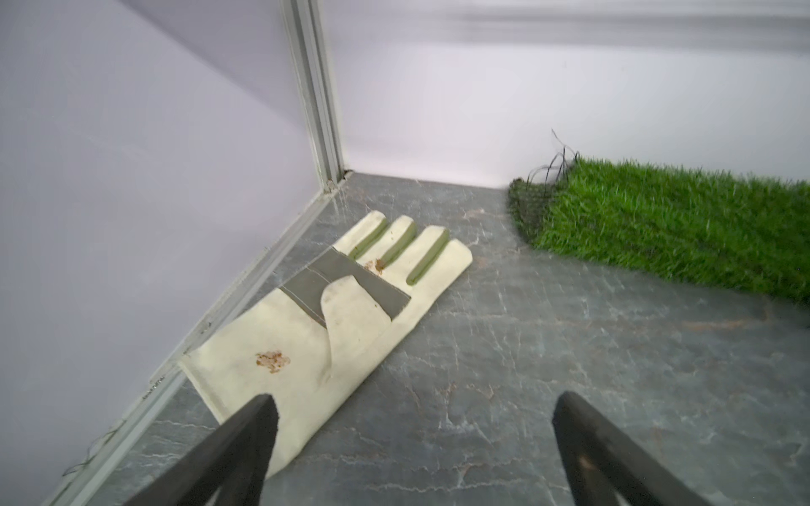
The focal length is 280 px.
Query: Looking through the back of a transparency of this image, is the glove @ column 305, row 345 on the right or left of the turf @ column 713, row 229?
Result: right
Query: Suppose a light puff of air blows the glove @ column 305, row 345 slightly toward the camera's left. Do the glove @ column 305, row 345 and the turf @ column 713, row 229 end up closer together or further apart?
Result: further apart
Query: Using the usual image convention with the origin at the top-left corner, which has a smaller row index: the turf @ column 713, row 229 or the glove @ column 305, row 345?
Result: the turf
